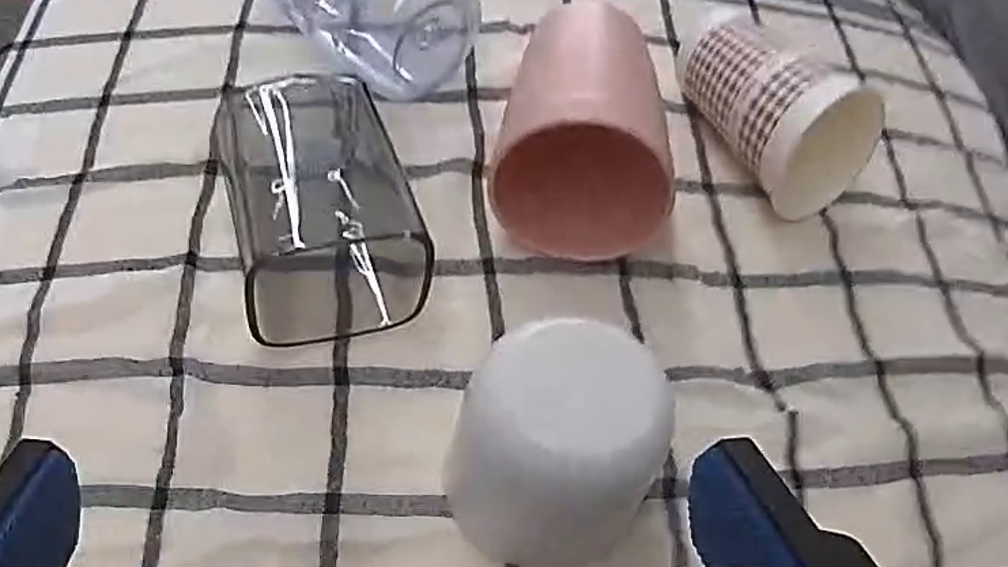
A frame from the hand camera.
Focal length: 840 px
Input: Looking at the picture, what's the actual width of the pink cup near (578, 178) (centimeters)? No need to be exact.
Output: About 6 cm, judging by the image.
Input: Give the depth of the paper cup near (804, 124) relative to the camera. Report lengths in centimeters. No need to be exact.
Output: Around 32 cm.
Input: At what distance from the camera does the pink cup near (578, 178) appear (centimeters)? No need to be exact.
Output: Somewhere near 33 cm.
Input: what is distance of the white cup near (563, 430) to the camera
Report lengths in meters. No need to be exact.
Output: I'd estimate 0.22 m.
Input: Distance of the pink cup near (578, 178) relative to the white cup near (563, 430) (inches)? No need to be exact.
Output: Straight line: 5 in.
